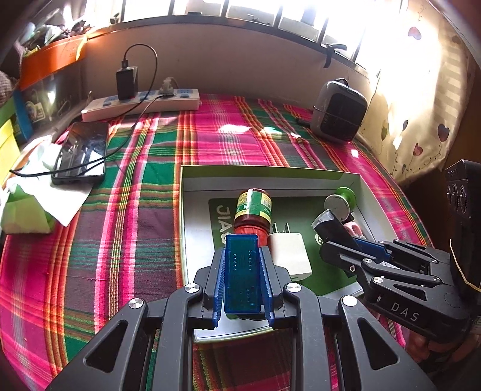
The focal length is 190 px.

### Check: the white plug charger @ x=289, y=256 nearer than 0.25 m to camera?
Yes

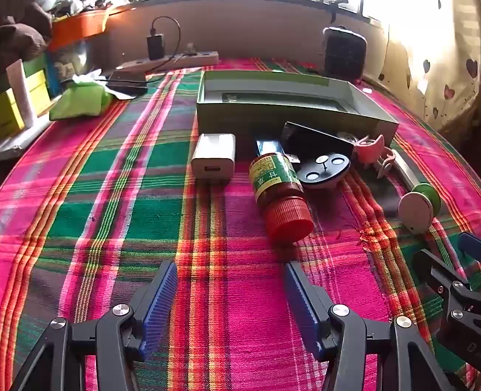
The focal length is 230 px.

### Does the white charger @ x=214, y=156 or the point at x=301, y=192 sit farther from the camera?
The white charger @ x=214, y=156

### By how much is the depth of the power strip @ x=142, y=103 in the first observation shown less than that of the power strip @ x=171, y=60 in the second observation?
0.178 m

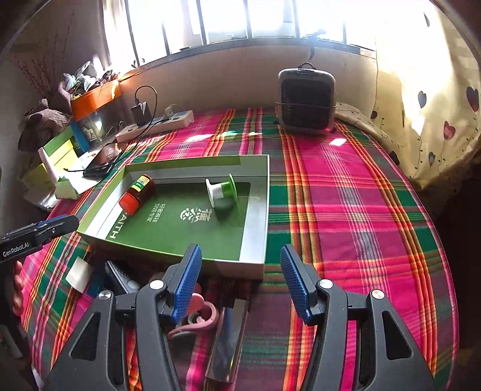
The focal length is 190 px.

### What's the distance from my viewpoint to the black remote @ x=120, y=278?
Roughly 0.139 m

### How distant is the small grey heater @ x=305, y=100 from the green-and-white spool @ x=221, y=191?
Roughly 0.242 m

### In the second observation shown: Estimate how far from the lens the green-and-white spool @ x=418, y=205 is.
Roughly 0.138 m

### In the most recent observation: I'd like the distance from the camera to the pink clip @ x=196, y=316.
Roughly 0.127 m

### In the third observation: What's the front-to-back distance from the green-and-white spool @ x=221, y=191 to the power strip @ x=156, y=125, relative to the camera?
Roughly 0.229 m

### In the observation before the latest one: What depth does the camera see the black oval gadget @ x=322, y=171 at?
Roughly 0.167 m

